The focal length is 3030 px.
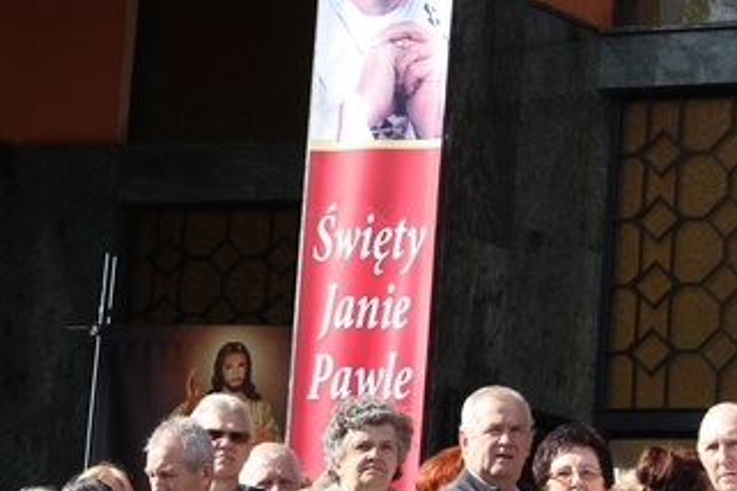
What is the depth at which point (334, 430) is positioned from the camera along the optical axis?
9.74 m

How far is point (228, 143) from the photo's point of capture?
16.7 metres

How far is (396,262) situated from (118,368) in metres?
4.18

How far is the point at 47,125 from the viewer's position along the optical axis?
17.1 meters

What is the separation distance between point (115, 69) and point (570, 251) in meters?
3.69

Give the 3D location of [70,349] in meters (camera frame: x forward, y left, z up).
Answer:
(16.74, 1.65, -0.58)

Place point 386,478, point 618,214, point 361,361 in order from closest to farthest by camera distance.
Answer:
1. point 386,478
2. point 361,361
3. point 618,214

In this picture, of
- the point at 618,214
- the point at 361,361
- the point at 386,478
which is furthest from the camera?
the point at 618,214

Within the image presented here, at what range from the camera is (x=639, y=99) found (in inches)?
594

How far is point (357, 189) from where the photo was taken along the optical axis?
12.6m

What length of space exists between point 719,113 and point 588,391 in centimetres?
155

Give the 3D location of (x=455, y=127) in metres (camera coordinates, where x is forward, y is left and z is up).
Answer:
(13.05, -0.37, 0.51)

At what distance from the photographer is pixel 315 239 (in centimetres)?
1256

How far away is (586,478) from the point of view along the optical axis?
959 centimetres

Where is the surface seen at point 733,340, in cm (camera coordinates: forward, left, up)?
(1471, -177, -46)

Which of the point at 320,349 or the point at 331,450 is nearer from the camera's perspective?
the point at 331,450

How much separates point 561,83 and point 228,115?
287 cm

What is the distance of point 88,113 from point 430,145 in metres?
4.86

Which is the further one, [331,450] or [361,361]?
[361,361]

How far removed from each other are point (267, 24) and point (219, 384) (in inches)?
84.5

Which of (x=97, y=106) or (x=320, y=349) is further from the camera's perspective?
(x=97, y=106)

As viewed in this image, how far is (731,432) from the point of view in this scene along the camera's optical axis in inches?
385

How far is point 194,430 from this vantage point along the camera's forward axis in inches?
404
